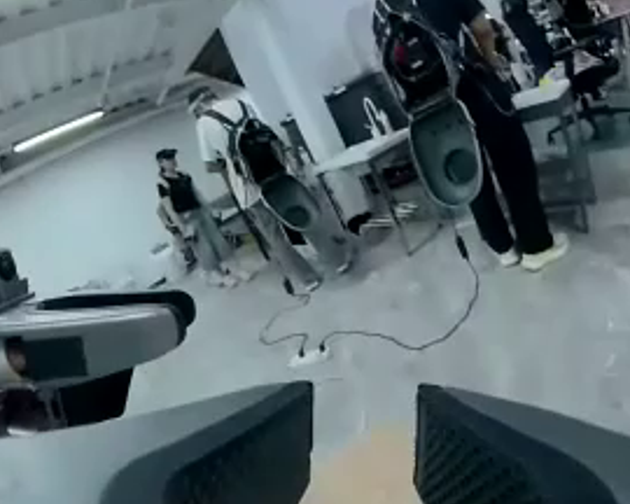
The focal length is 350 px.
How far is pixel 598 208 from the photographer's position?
1684 millimetres

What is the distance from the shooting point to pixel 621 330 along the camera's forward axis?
3.276 feet

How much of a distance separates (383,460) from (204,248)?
355.2 cm

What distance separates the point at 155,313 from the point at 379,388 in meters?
1.47

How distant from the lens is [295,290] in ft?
9.54

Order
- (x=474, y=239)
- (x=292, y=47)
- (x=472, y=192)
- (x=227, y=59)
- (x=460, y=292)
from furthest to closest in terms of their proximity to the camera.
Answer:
(x=227, y=59), (x=292, y=47), (x=474, y=239), (x=460, y=292), (x=472, y=192)

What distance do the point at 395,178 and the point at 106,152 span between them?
4.30 m

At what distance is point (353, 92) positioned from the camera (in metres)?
2.97

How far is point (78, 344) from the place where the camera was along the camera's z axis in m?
0.15

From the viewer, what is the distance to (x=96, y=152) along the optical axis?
4792 mm

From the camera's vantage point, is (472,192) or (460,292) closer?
(472,192)

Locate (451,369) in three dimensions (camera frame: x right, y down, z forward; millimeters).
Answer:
(550, 496, 1354)

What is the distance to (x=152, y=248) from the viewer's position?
17.127 ft

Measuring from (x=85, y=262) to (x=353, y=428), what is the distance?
4.94 meters

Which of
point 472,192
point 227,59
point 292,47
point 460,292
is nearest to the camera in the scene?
point 472,192

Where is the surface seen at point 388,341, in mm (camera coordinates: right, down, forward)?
(364, 461, 1742)

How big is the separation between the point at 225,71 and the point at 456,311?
4658 millimetres

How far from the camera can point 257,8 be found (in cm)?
282.2

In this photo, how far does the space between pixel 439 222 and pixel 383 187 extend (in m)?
0.64

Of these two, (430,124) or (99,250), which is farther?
(99,250)

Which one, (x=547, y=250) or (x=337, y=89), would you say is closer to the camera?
(x=547, y=250)

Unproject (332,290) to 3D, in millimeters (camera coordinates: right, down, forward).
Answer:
(125, 285, 2598)

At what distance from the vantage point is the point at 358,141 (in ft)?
10.46
